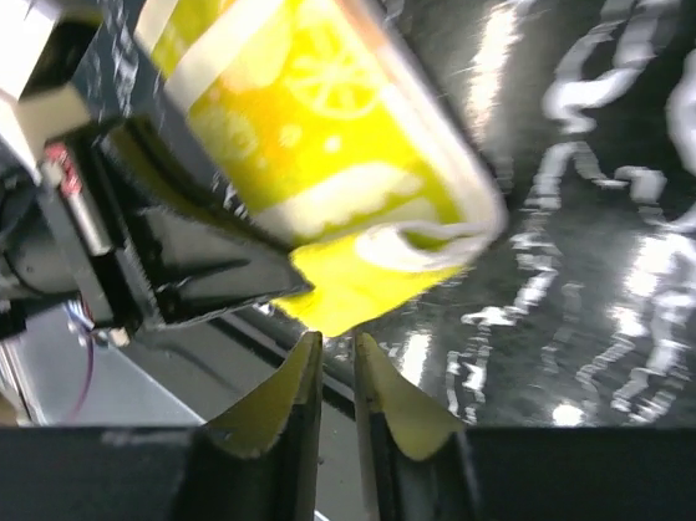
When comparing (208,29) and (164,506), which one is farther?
(208,29)

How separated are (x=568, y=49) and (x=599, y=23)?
0.012 meters

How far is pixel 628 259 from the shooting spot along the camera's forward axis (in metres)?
0.185

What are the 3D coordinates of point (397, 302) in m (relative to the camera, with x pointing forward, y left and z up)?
(0.243, -0.025, -0.021)

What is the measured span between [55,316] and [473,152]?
57.3 centimetres

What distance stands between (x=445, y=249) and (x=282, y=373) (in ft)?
0.366

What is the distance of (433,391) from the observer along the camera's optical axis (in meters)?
0.269

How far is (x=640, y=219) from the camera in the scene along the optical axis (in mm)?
178

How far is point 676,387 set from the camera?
191 mm

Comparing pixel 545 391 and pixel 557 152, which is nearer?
pixel 557 152

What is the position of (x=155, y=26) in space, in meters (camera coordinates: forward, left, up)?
(0.276, 0.109, 0.132)

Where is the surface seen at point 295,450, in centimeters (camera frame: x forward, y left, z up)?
(7.2, 0.8, -2.9)

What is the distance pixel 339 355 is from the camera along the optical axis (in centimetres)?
30.7

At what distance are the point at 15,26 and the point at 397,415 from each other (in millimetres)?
200

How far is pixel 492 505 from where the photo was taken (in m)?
0.031

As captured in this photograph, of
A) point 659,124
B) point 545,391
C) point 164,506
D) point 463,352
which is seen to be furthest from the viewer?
point 463,352

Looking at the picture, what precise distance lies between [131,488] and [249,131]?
0.801 feet

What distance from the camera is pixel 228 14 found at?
228 mm

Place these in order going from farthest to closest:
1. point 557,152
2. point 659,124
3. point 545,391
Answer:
point 545,391
point 557,152
point 659,124

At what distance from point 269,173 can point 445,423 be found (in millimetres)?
208

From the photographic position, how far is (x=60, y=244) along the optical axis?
210mm

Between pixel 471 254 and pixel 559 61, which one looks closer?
pixel 559 61

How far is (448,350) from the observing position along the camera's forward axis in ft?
0.826
